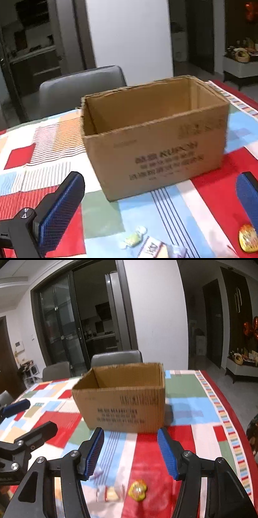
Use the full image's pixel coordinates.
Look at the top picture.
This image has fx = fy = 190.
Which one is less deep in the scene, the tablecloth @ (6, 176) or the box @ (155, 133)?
box
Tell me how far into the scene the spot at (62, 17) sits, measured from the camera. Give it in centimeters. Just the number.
129
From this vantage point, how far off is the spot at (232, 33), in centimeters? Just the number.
209
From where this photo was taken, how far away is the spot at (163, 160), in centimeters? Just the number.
30
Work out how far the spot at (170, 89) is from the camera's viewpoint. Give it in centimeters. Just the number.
40
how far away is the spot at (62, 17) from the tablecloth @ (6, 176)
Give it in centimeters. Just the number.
133
